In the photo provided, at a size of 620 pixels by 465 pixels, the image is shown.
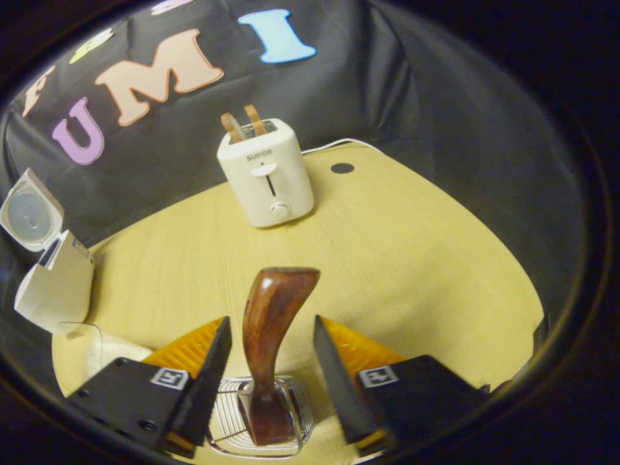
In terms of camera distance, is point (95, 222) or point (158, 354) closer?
point (158, 354)

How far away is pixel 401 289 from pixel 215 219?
369mm

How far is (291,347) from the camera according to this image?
19.9 cm

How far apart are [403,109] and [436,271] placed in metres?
0.586

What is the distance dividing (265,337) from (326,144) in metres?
0.599

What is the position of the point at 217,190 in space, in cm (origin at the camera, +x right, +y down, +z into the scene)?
(-23.8, -12.6, 49.6)

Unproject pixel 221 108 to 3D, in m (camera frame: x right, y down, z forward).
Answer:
(-0.232, -0.409, 0.458)

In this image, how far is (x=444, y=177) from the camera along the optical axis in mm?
604

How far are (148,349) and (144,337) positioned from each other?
3.0 cm

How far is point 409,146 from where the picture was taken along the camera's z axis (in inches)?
23.25

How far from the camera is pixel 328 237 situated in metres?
0.312

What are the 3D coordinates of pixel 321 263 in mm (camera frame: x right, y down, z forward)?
(17, 48, 279)

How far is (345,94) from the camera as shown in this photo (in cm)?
47.0

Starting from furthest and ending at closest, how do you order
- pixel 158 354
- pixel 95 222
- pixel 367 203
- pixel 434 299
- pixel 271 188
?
pixel 95 222 → pixel 367 203 → pixel 271 188 → pixel 434 299 → pixel 158 354

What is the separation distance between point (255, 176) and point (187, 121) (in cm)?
42.8

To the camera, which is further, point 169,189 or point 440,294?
point 169,189

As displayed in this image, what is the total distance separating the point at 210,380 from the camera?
69 millimetres

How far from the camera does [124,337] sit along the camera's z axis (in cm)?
20.4

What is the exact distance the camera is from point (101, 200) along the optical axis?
1.443 feet

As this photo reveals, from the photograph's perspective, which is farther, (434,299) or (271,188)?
(271,188)

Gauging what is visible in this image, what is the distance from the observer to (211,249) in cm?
33.7

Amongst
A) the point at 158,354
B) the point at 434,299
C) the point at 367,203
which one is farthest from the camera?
the point at 367,203

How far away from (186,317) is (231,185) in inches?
9.37
